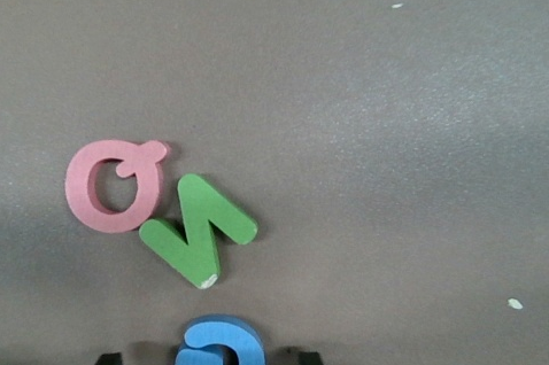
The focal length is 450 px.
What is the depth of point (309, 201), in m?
0.157
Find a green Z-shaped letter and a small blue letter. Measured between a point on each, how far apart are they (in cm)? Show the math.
Green Z-shaped letter: pixel (192, 254), depth ≈ 15.2 cm
Small blue letter: pixel (219, 362), depth ≈ 15.4 cm
Gap across the image ≈ 3.9 cm
Depth gap = 15.4 - 15.2 = 0.2 cm
Total distance = √(gap across the image² + depth gap²) = √(3.9² + 0.2²) = 3.9 cm
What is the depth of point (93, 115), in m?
0.158
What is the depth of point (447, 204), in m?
0.155
